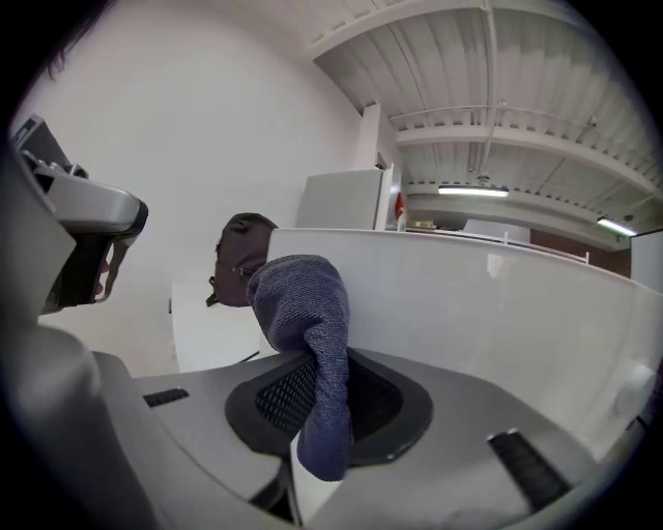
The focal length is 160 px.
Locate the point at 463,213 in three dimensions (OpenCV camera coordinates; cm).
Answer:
(280.6, -111.9, 269.3)

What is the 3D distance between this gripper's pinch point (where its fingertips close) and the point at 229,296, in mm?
546

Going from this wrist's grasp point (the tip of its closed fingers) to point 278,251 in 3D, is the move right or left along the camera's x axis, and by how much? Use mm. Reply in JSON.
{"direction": "left", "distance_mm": 60}

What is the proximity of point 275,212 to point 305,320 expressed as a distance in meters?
0.948

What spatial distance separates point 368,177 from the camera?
748mm

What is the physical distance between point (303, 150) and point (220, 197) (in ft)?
2.189

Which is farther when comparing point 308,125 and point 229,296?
point 308,125

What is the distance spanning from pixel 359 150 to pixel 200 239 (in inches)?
64.36

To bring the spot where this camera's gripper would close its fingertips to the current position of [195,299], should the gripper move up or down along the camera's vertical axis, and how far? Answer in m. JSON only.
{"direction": "down", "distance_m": 0.113}

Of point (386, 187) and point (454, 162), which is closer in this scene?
point (386, 187)

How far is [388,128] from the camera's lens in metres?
1.492

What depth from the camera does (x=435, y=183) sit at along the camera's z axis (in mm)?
2726

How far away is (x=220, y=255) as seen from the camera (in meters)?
0.506

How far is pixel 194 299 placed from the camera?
0.597 m

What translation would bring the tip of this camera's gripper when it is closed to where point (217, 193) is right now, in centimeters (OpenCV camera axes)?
(-56.4, -41.0, 51.4)

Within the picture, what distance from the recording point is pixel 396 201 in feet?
2.813

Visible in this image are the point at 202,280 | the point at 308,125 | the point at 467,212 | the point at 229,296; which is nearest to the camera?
the point at 229,296

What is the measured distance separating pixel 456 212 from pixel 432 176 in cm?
95.8

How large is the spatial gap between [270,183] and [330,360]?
3.278 feet

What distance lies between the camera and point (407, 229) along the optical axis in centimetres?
295.7

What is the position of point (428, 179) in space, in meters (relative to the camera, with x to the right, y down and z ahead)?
(1.949, -1.768, 2.672)

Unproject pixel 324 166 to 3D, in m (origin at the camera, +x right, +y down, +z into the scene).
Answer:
(-0.070, -0.807, 1.136)

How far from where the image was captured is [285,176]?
0.897 meters

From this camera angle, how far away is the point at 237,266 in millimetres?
517

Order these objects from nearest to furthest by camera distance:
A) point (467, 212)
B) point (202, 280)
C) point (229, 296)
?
point (229, 296), point (202, 280), point (467, 212)

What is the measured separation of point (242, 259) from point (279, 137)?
2.736ft
